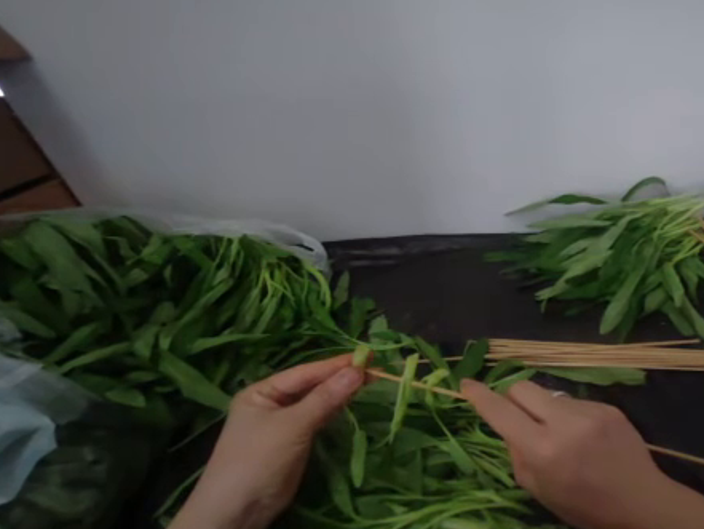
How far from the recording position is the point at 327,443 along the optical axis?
37.9cm

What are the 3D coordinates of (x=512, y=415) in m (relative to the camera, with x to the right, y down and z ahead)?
(0.093, 0.115, 0.283)

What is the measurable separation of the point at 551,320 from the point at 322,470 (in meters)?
0.286

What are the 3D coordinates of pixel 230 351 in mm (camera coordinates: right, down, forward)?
(-110, 110, 533)

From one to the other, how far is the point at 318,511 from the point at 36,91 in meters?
0.707

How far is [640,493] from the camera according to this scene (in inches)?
9.66

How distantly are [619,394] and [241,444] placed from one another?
29.1cm

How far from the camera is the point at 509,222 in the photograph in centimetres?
69.2

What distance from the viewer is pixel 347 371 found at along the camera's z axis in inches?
13.31

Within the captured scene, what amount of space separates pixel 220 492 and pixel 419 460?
0.131m

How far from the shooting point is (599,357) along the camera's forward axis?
42.1 centimetres

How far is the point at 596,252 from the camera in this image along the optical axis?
54.3 cm

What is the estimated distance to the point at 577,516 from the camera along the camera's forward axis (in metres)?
0.256

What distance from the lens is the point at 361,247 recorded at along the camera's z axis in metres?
0.753

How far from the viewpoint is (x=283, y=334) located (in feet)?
1.847

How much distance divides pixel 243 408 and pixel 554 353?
10.77 inches

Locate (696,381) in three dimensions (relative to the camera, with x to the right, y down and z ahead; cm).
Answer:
(29.1, 13.4, 38.1)
